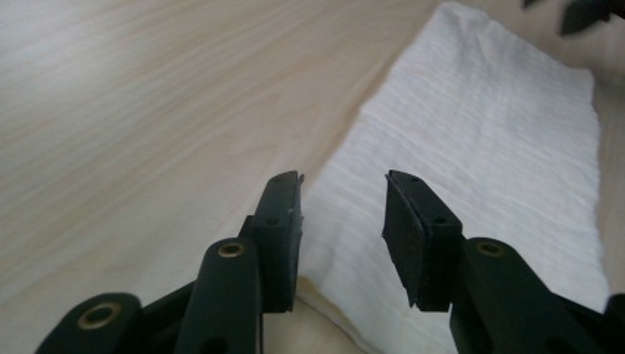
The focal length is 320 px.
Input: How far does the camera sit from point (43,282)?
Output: Looks like 11.4 centimetres.
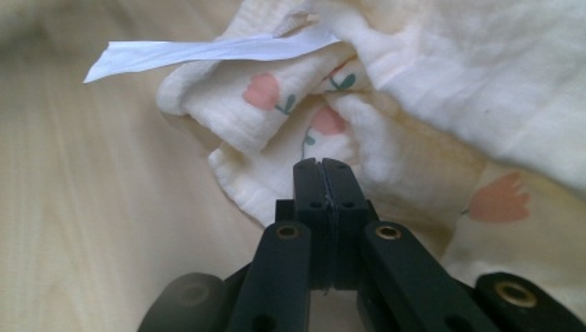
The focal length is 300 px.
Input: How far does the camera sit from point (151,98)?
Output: Looks like 16.5 centimetres.
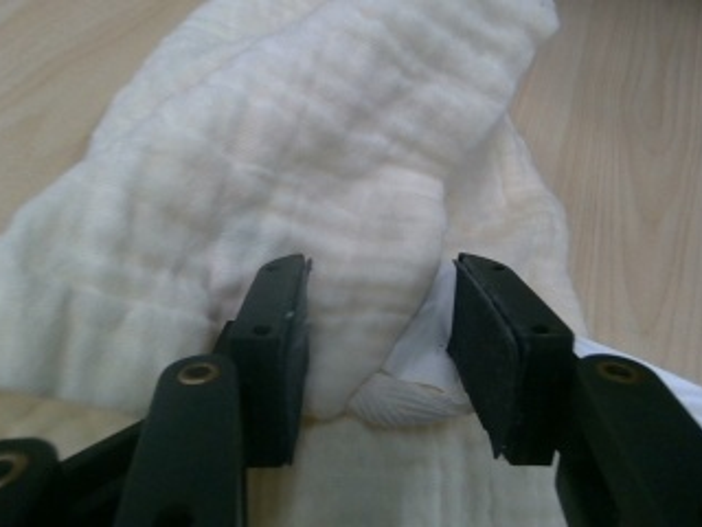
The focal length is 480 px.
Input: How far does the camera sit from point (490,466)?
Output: Looks like 11.7 centimetres.
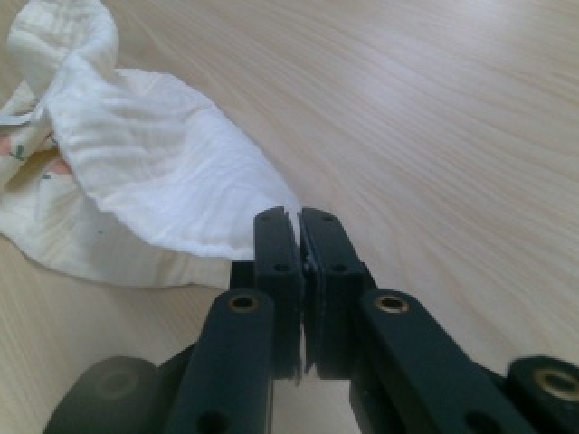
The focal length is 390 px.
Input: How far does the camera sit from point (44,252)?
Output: Looks like 18.6 centimetres.
